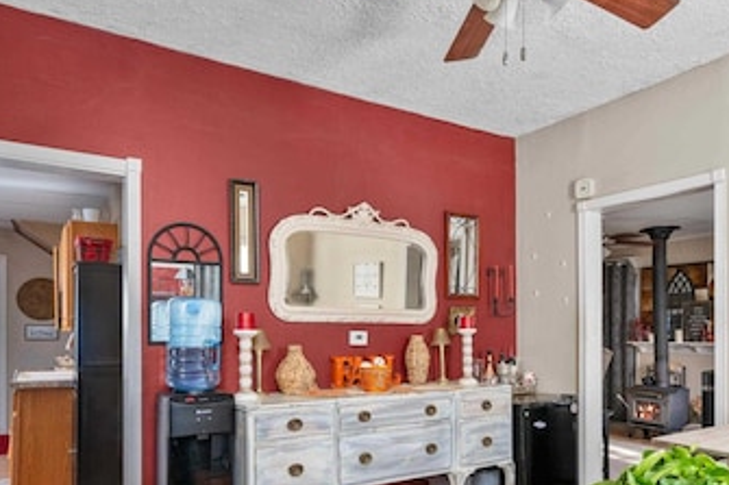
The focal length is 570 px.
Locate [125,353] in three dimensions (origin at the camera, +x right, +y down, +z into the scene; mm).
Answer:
(-1145, 557, 2755)

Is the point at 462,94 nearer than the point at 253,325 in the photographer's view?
No

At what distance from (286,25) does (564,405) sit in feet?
8.75

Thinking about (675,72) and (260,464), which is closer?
(260,464)

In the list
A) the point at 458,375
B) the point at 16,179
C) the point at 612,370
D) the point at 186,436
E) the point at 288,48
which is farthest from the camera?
the point at 612,370

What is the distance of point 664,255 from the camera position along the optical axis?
6069 millimetres

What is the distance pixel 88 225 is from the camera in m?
4.04

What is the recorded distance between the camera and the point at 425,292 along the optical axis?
146 inches

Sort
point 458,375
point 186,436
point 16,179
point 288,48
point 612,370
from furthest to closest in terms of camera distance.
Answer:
point 612,370 → point 16,179 → point 458,375 → point 288,48 → point 186,436

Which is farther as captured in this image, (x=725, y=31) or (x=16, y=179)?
(x=16, y=179)

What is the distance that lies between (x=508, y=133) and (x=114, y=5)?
8.61 feet

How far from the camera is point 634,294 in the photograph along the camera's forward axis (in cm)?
701

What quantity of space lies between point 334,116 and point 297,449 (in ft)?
6.42

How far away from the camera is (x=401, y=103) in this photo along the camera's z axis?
372cm

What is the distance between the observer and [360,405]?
110 inches

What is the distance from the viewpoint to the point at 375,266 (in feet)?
11.6

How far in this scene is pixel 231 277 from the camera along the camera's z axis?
3.08 m

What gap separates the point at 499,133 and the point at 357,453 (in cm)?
257

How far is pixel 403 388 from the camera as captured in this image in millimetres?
3176

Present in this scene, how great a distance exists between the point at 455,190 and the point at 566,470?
2008mm

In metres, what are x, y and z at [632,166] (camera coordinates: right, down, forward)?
(1.62, -0.43, 3.43)

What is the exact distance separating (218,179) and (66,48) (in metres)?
0.85

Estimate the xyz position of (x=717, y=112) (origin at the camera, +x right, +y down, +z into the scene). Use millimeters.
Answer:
(1866, -662, 3020)
